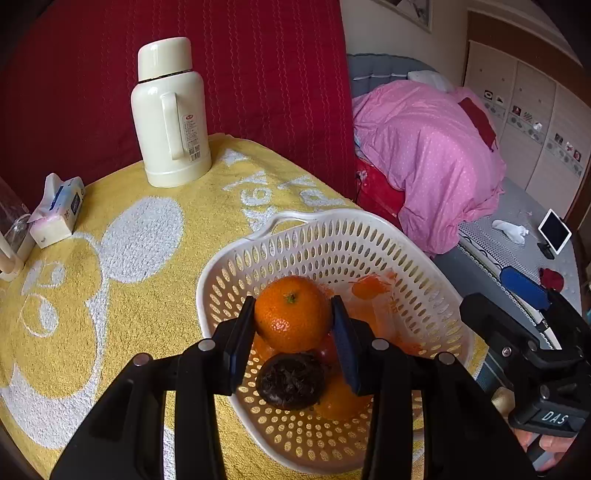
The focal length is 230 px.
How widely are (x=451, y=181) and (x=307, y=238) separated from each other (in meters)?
0.91

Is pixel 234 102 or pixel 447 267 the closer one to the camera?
pixel 234 102

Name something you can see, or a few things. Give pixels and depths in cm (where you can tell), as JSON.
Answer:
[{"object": "yellow towel-covered table", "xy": [129, 295], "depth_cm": 19.0}, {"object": "pink duvet", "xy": [425, 148], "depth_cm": 81.1}, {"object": "cream thermos", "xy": [170, 111], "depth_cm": 22.1}, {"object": "dark wrinkled fruit", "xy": [290, 380], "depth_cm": 11.4}, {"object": "white perforated basket", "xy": [334, 247], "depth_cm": 20.5}, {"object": "tissue pack", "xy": [59, 211]}]

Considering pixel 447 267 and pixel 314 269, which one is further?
pixel 447 267

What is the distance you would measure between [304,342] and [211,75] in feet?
3.00

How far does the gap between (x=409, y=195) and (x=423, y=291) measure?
895mm

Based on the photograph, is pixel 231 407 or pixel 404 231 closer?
pixel 231 407

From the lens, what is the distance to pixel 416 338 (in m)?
0.15

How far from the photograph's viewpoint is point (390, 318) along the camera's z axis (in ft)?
0.47

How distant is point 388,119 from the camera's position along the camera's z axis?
1.04 meters

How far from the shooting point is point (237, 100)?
0.73 m

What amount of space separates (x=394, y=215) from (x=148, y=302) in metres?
1.09

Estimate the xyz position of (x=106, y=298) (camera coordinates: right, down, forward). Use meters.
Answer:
(-0.205, 0.060, 0.182)

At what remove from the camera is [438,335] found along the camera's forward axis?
14.2 centimetres

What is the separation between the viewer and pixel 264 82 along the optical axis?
0.74m

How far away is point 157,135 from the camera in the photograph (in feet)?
0.85

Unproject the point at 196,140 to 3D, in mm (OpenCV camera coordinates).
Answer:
(-151, -162, 308)

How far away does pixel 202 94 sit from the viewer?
282 mm
